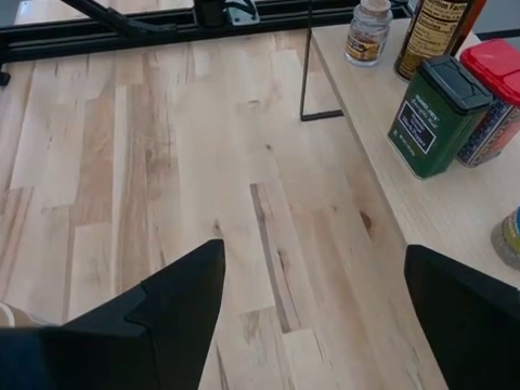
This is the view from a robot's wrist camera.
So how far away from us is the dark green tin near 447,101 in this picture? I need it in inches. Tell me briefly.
About 9.7 in from the camera.

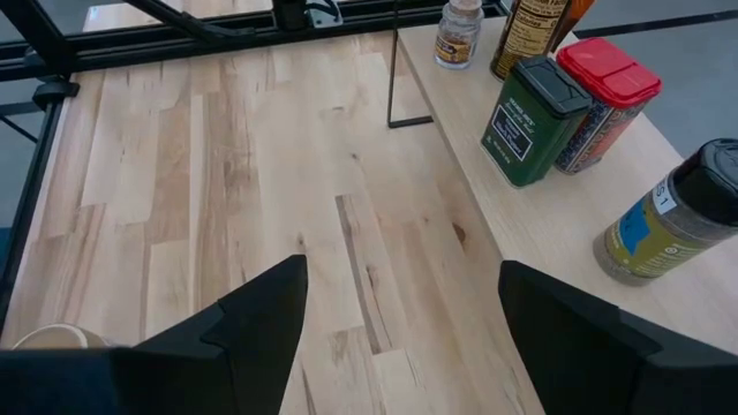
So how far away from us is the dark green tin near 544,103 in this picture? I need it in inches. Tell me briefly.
About 9.7 in from the camera.

